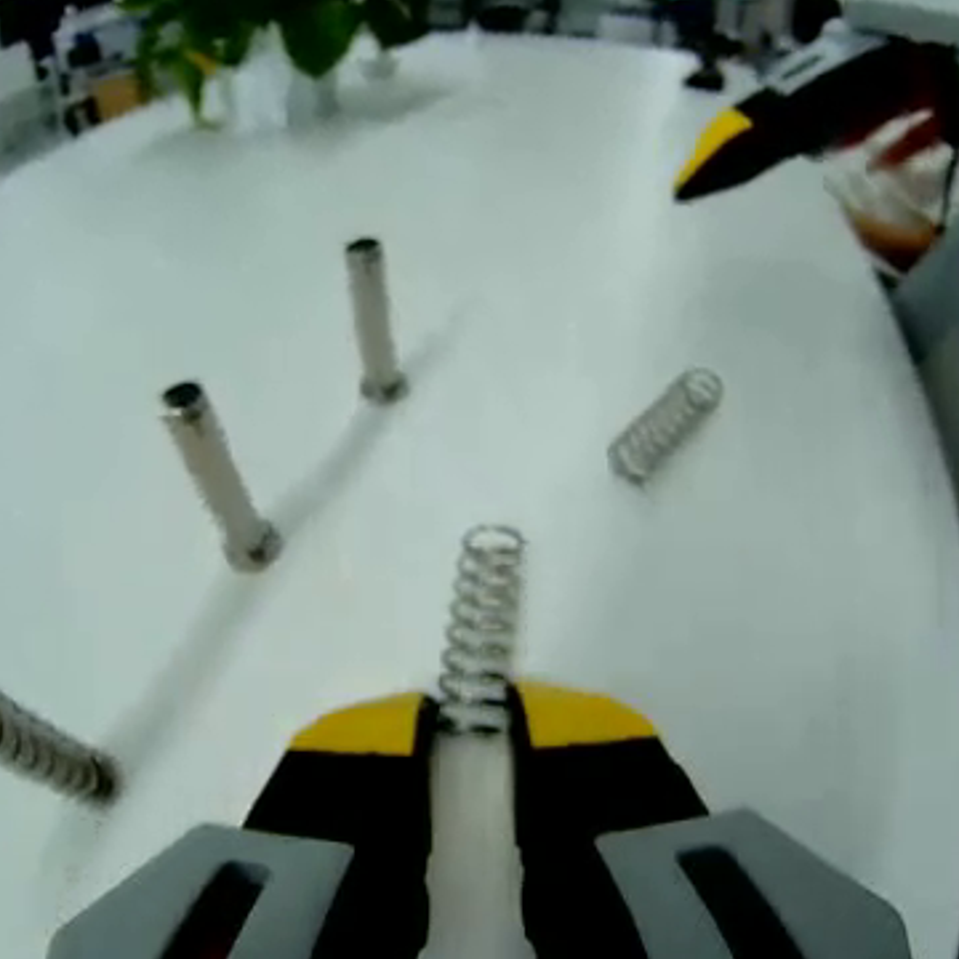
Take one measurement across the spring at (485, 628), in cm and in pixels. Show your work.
True size ≈ 1.8 cm
Endpoints: (447, 623), (519, 634)
Size in the image = √((519 - 447)² + (634 - 623)²) = 73 px
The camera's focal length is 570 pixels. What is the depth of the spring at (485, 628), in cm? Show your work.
Distance from the camera = focal length · true size / size in the image = 570 · 1.8 / 73 = 14.1 cm
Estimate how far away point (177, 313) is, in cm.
25.6
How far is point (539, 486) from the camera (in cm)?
16.9
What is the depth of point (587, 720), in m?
0.088
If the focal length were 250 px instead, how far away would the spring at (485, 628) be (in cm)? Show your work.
Distance from the camera = focal length · true size / size in the image = 250 · 1.8 / 73 = 6.2 cm
